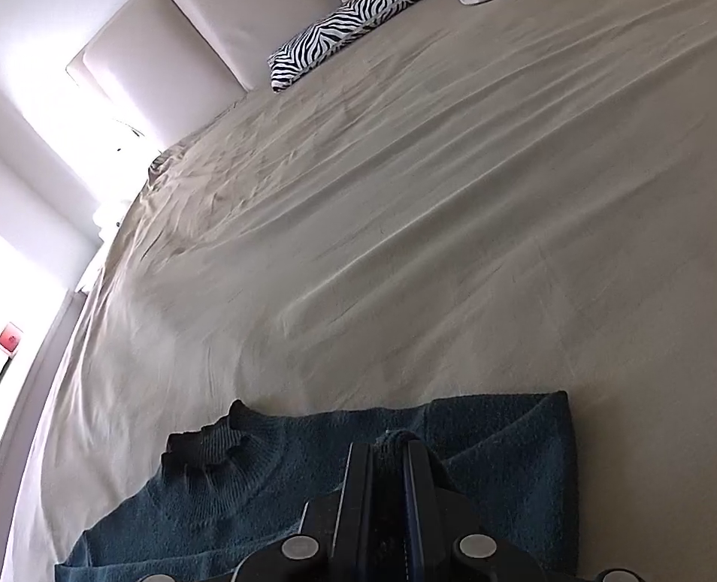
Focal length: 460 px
1. If I'm looking through this camera, how far away is point <677, 434>?
about 175 millimeters
2. For the log: distance between point <694, 574> and point <366, 227>?
about 389 millimeters
3. Which one is farther, camera-wise: point <44, 182> or point <427, 95>?
point <44, 182>
4. Need to know the nearer one: point <366, 227> or point <700, 562>.
point <700, 562>
5. Is point <412, 330> nearer the camera than point <694, 574> is? Yes or no?
no
6. Calculate the distance from point <412, 330> to point <700, 562>.
about 233 millimeters
